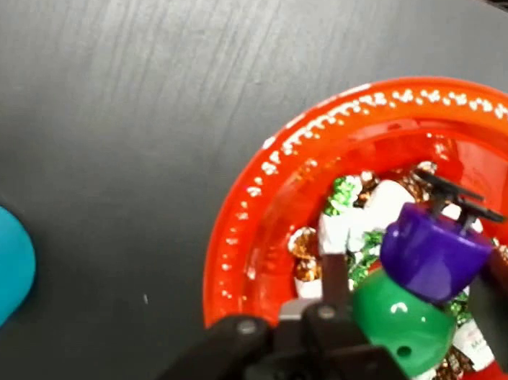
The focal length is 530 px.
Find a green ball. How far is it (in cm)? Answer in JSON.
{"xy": [404, 324], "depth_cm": 14.9}
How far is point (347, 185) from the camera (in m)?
0.234
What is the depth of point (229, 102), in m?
0.250
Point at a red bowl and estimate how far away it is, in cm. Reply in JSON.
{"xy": [398, 123], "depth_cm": 21.1}
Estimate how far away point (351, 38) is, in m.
0.250
